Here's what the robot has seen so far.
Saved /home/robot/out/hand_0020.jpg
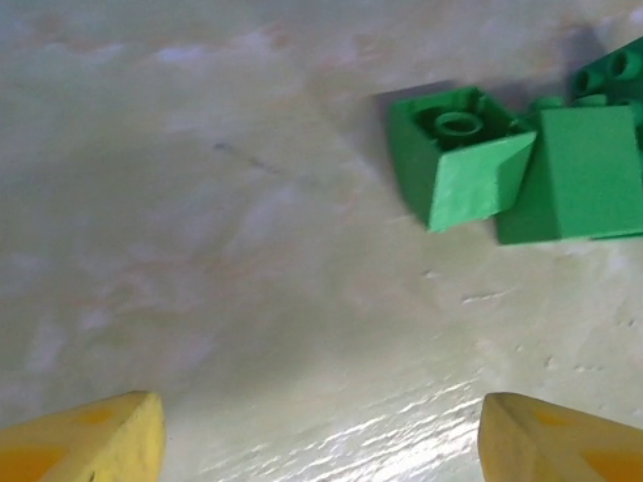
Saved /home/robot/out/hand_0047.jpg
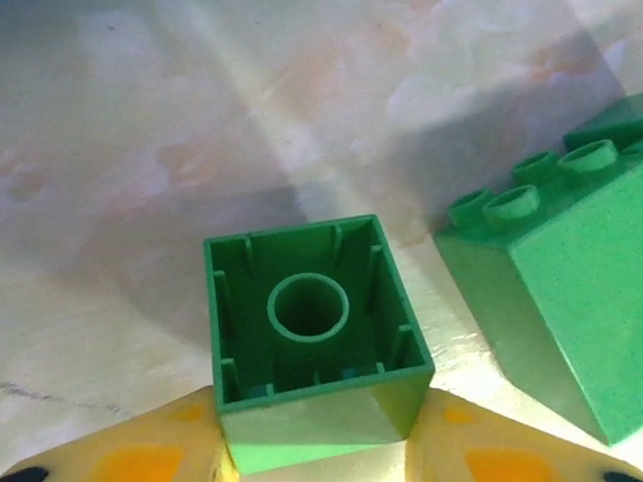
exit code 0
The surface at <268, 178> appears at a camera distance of 10 centimetres.
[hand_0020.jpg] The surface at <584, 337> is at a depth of 18 centimetres.
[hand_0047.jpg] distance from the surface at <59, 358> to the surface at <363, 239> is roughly 6 centimetres
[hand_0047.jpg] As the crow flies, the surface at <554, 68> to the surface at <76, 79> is 10 centimetres.
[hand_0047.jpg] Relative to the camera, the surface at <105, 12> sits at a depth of 10 centimetres.
